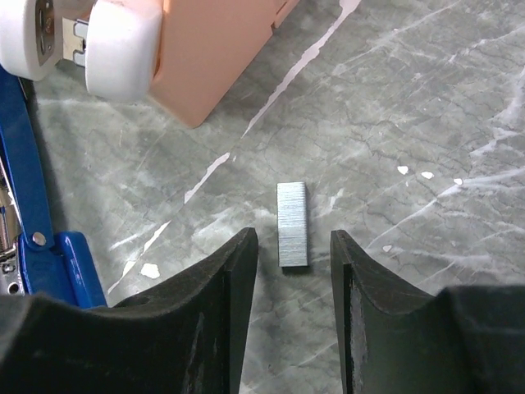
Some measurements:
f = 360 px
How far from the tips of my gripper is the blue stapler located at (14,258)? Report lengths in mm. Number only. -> 111
